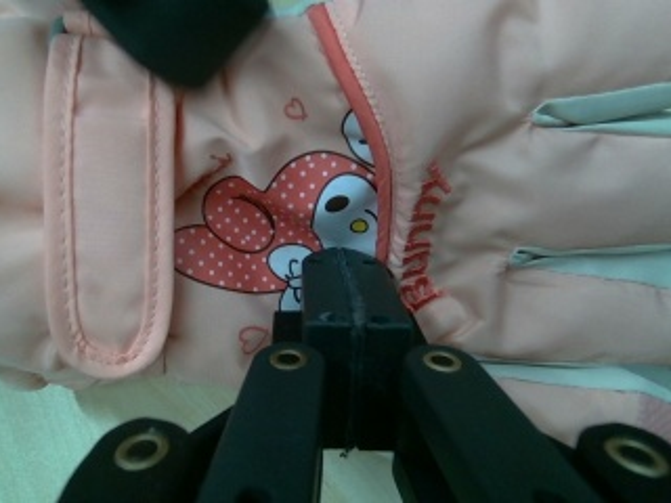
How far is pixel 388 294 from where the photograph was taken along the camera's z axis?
0.277 feet

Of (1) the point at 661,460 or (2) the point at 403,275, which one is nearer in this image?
(1) the point at 661,460

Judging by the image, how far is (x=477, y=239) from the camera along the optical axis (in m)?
0.106

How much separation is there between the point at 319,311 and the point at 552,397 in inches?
2.18

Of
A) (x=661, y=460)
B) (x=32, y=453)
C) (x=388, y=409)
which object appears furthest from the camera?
(x=32, y=453)

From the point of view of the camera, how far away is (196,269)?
0.101m

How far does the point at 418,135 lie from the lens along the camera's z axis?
0.306ft

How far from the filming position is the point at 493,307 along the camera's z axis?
10.8 centimetres

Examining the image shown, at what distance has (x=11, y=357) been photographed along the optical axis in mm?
93

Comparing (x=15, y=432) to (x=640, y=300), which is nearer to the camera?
(x=640, y=300)

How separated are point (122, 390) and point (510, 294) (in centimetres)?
12.5

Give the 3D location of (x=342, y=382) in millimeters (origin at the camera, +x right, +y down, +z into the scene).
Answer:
(1, 22, 78)

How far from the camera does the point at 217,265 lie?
101 mm

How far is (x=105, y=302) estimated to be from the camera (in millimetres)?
88

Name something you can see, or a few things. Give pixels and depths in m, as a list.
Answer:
- pink glove [164,210]: 0.088 m

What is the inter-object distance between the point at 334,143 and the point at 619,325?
0.244 ft

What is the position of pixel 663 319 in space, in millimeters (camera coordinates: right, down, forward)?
(71, 15, 106)

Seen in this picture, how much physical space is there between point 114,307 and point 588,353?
0.340 feet
